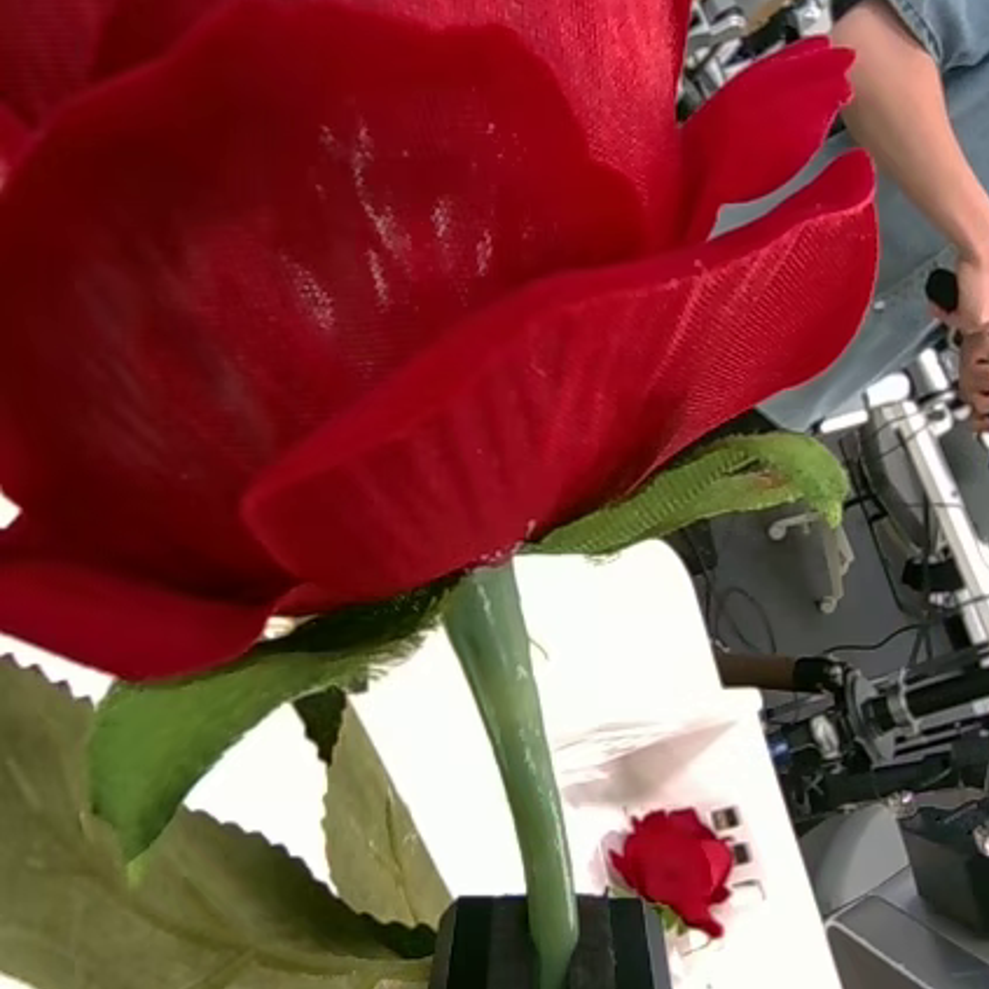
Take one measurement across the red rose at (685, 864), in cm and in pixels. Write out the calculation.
Real size ~ 7.5 cm
Opposite edges: (633, 832), (728, 891)
Size in the image = sqrt((728 - 633)**2 + (891 - 832)**2) = 112 px
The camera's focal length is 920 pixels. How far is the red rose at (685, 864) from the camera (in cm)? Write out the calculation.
Depth = focal length * real size / size in the image = 920 * 7.5 / 112 = 61.6 cm
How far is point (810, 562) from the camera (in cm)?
367.4
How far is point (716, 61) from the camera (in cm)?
417.7
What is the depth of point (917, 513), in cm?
294.0
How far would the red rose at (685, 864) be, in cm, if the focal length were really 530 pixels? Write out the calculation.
Depth = focal length * real size / size in the image = 530 * 7.5 / 112 = 35.5 cm
